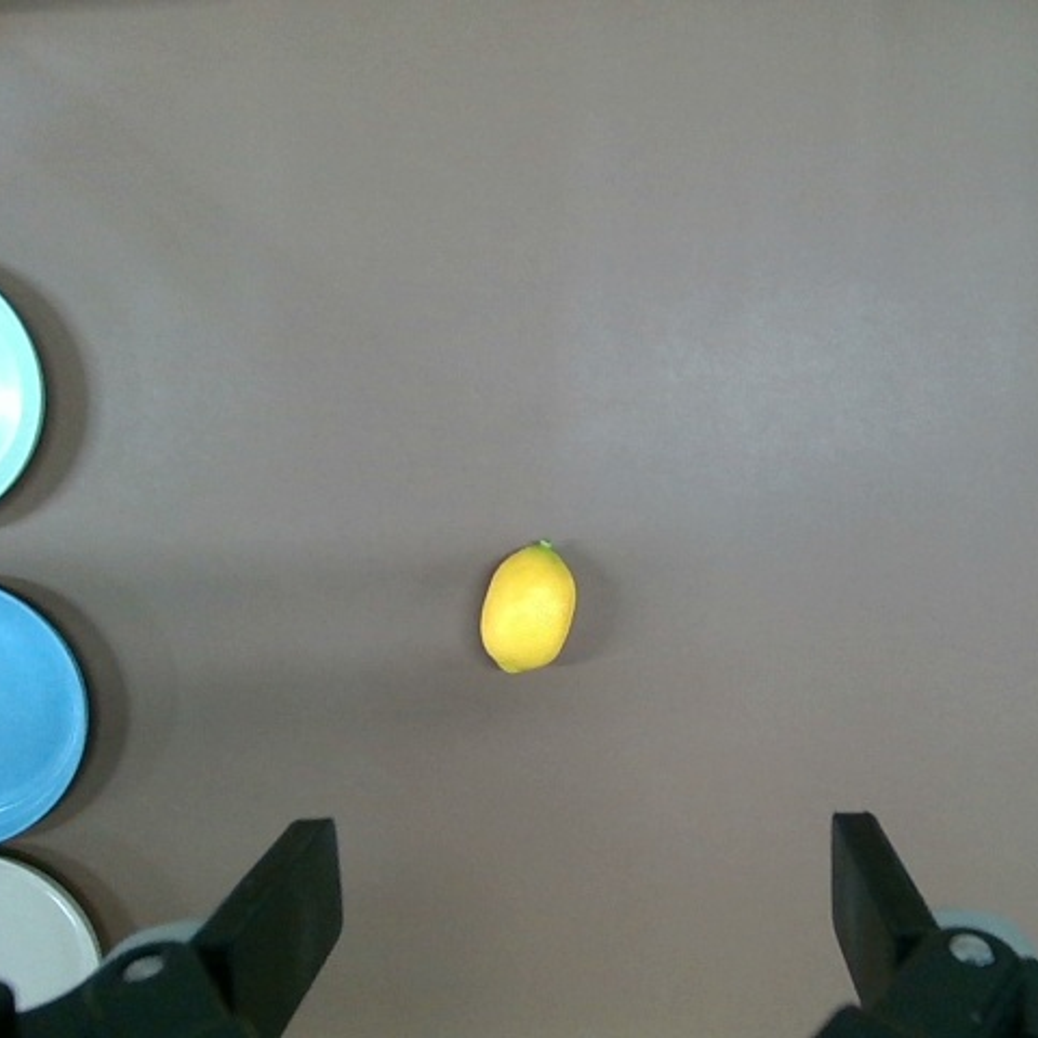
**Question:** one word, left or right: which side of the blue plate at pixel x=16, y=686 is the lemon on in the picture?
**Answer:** right

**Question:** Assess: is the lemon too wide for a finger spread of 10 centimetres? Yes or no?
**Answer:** no

